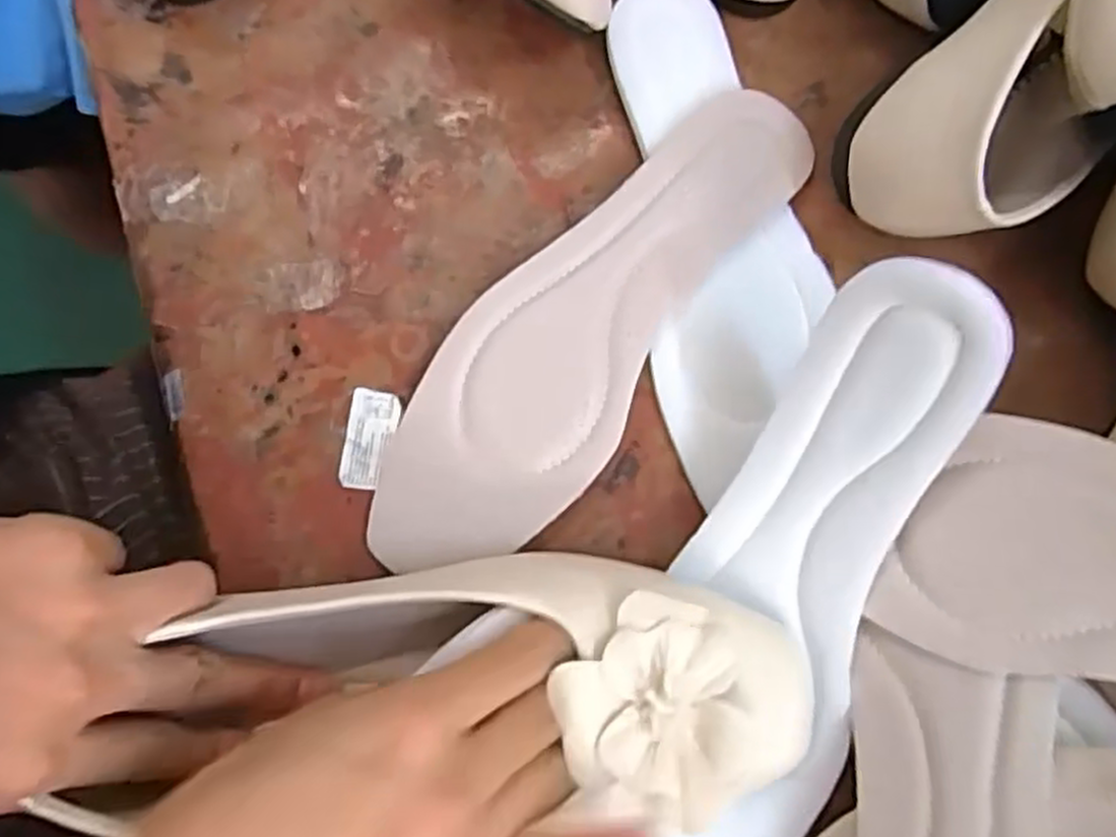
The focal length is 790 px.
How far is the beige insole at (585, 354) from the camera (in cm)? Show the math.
Opposite edges: (743, 90), (406, 573)
Real span ≈ 24.4 cm
Span in the image = √((743 − 406)² + (573 − 90)²) = 589 px
Depth = focal length × real span ÷ span in the image = 790 × 24.4 ÷ 589 = 32.7 cm
